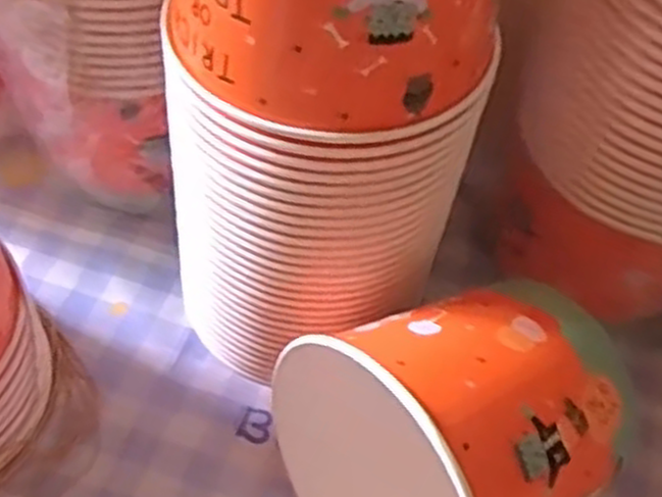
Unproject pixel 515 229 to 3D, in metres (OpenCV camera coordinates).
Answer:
(0.126, -0.012, 0.562)

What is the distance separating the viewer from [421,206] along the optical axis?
0.455 m

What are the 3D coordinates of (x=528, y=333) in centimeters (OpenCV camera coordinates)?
(9.8, 4.3, 40.6)

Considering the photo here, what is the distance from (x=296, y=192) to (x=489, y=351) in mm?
120

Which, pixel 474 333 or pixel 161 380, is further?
pixel 161 380

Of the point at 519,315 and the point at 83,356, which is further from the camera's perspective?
the point at 83,356

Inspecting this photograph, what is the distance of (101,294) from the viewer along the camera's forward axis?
56.0cm

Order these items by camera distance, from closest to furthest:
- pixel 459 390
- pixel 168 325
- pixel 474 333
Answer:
1. pixel 459 390
2. pixel 474 333
3. pixel 168 325

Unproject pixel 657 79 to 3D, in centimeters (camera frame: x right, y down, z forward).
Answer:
(15.5, -8.0, 39.8)

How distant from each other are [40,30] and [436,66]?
24.1 cm

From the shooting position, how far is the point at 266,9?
0.326 m

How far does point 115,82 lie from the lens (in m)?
0.489

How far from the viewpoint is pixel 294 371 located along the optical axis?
42.8 cm

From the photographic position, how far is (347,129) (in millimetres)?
358

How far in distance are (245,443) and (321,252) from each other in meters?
0.150

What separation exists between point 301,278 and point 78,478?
0.188 m

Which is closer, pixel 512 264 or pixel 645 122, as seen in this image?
pixel 645 122

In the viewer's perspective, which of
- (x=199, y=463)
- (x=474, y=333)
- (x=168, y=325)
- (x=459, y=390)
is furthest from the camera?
(x=168, y=325)

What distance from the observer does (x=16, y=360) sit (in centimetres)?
44.9

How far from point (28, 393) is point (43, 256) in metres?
0.140

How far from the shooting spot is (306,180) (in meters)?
0.386

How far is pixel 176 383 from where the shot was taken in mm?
521

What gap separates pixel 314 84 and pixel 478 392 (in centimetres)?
15.4
